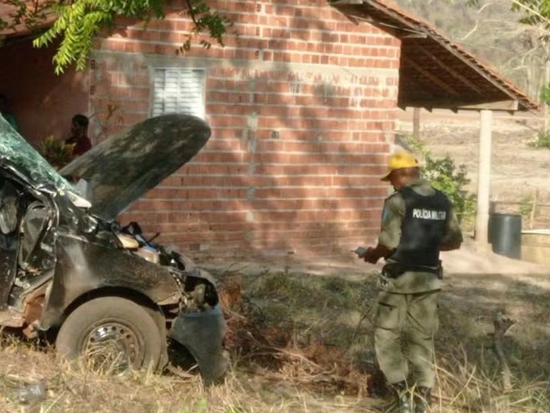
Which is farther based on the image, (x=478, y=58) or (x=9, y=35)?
(x=478, y=58)

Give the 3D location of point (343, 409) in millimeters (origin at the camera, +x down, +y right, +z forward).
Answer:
(1429, 481, 8916)

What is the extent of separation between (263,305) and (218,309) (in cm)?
375

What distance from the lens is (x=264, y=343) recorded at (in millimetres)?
10607

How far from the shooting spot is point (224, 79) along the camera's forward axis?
1660 centimetres

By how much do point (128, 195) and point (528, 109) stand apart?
11778mm

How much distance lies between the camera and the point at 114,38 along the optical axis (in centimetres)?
1544

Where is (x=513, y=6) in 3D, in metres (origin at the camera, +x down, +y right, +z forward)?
(-1.13, 1.35, 7.18)

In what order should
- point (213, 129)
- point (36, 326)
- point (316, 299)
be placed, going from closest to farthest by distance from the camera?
point (36, 326), point (316, 299), point (213, 129)

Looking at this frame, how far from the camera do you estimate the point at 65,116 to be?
50.5 ft

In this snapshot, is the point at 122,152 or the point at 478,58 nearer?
the point at 122,152

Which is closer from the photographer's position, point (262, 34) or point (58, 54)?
point (58, 54)

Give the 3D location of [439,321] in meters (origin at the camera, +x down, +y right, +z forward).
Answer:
(1.21, 1.73, 13.33)

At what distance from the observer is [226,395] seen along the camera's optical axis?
27.9 ft

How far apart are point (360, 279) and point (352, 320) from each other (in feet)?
8.64

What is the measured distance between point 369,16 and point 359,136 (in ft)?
5.57

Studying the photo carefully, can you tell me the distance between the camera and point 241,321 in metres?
10.8

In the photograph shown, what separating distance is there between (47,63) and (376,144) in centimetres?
522

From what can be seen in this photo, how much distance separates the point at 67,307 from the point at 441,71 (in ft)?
39.1

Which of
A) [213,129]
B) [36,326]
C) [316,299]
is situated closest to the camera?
[36,326]

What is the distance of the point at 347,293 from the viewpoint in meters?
14.1

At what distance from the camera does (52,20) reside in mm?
13359

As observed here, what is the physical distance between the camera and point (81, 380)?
7.80m
